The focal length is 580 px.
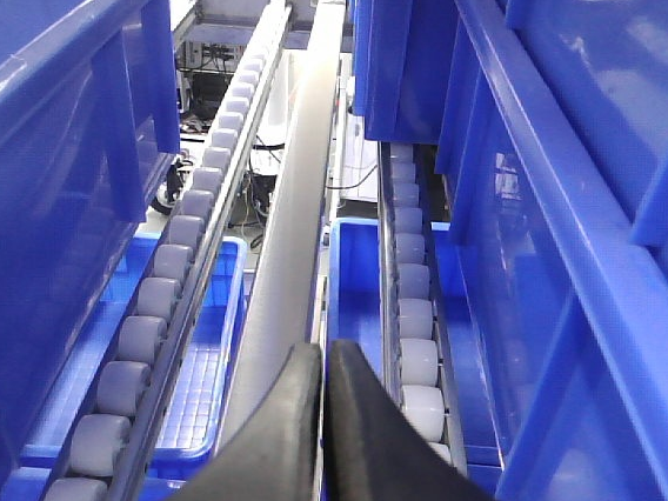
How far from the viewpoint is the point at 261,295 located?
35.3 centimetres

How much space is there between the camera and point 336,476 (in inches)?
3.10

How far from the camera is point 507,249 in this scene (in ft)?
1.025

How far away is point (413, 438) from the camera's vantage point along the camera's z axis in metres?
0.080

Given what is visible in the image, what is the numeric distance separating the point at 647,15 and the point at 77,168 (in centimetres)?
27.3

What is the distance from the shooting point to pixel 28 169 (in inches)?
10.15

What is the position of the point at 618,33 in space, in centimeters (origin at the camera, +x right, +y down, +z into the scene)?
(10.2, -7.8, 21.0)

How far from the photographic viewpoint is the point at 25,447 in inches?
11.95

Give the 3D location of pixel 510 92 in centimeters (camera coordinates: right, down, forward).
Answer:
(7.8, -7.0, 25.9)

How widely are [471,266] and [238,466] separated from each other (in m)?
0.330

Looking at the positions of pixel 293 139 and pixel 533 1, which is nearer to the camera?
pixel 533 1

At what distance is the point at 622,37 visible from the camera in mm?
206

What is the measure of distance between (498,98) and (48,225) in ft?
0.740

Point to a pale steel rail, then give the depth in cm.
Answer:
(293,247), 39.0 cm

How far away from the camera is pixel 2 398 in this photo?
26.3cm

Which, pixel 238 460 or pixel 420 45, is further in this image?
pixel 420 45

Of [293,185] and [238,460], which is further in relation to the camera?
[293,185]

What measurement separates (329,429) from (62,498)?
0.784ft
